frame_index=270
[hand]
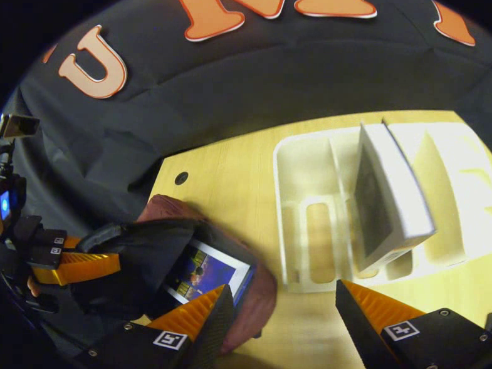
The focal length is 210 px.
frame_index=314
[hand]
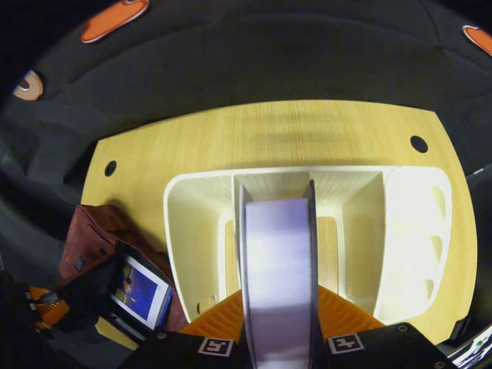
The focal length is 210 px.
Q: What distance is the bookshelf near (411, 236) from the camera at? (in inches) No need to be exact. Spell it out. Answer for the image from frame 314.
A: Six inches
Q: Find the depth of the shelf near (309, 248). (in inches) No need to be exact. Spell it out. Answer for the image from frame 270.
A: Fourteen inches
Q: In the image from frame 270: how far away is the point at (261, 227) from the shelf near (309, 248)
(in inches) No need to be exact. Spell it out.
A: Five inches
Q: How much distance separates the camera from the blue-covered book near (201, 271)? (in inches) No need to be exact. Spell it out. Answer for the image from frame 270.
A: Fifteen inches
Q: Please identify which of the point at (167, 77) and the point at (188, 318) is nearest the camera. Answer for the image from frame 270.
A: The point at (188, 318)
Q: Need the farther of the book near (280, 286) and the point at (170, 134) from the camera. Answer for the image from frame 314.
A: The point at (170, 134)
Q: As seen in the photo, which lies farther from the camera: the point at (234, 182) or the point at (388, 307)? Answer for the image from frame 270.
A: The point at (234, 182)
